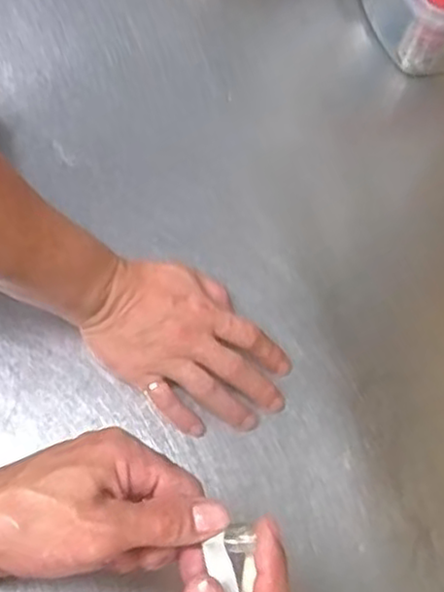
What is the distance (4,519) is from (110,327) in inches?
9.46

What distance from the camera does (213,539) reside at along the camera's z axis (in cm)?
33.9

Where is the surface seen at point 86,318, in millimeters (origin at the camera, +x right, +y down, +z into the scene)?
(-104, 18, 531)

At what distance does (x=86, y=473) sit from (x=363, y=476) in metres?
0.29

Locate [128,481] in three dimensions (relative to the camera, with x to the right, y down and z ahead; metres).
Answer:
(-0.046, 0.091, 0.337)

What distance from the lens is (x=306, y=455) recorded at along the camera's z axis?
551mm

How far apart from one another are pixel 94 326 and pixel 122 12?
410 mm

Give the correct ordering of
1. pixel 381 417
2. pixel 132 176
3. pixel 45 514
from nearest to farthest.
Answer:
pixel 45 514 < pixel 381 417 < pixel 132 176

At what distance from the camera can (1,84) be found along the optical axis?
667 millimetres

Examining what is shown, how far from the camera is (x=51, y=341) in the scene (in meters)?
0.56

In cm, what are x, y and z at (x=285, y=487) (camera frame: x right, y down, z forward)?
(4.7, 14.6, 53.7)

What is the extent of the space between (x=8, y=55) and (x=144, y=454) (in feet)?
1.62

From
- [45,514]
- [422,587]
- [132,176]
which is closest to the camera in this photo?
[45,514]

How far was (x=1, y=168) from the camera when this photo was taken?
0.43 meters

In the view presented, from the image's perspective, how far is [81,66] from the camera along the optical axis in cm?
70.7

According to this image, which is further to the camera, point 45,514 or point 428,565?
point 428,565

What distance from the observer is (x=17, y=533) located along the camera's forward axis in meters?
0.31

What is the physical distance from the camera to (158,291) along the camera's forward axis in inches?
21.18

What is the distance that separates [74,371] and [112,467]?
228mm

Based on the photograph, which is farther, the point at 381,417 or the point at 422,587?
the point at 381,417

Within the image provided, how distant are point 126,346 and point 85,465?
0.21 metres

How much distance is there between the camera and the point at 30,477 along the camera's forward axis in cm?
32.1

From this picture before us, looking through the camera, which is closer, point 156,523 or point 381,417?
point 156,523
